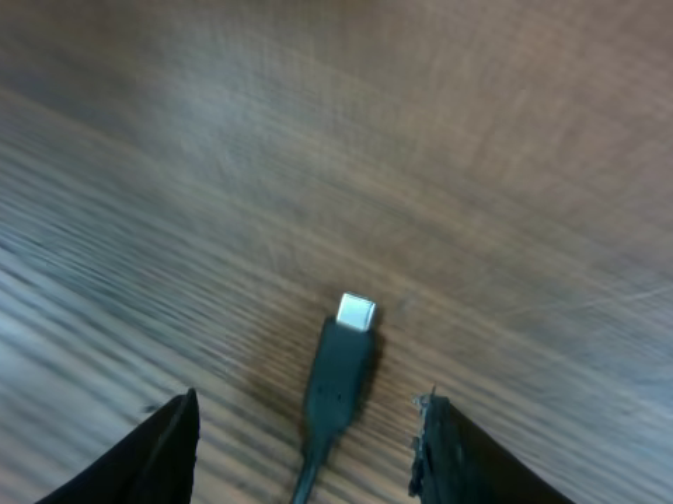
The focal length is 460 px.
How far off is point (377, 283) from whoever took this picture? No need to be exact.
0.11 m

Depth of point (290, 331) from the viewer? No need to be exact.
0.11 m

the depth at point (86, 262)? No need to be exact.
0.11 m

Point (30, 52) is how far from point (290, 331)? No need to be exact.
0.09 m

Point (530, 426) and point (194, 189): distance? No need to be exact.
0.10 m

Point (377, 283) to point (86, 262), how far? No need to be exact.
0.07 m

